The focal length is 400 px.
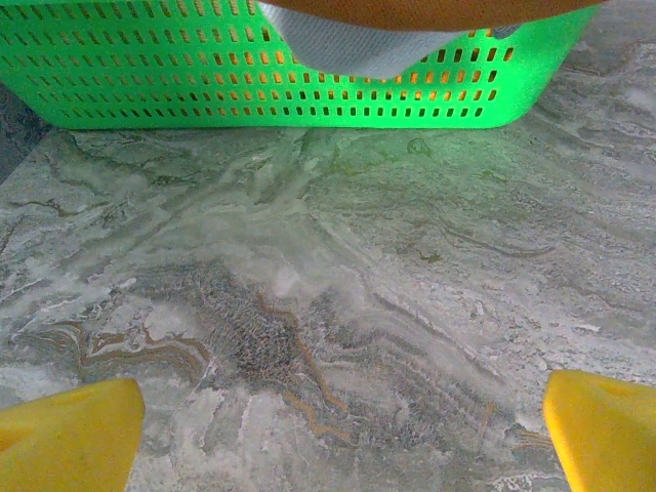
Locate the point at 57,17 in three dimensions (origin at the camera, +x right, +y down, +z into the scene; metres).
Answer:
(-0.117, -0.098, 0.170)

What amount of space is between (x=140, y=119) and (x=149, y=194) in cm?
5.0

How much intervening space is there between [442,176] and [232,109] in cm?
12.0

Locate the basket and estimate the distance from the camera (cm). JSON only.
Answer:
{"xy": [268, 83], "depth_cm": 20.4}

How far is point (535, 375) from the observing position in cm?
14.7

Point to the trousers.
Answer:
(410, 11)

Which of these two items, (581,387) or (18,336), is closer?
(581,387)

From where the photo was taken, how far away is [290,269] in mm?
182

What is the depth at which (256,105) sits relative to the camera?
0.218 m

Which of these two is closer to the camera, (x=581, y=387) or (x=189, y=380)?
(x=581, y=387)

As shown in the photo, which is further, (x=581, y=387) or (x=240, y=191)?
(x=240, y=191)

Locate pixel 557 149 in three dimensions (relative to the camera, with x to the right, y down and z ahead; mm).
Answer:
(122, -53, 217)

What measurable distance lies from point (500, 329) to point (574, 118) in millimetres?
150

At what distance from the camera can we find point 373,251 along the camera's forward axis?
7.26 inches

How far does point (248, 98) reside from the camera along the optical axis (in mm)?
215

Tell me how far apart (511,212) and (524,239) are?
0.053 ft

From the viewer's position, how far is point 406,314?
16.5 cm

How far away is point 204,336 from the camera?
16.4 centimetres

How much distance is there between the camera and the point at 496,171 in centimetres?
21.0
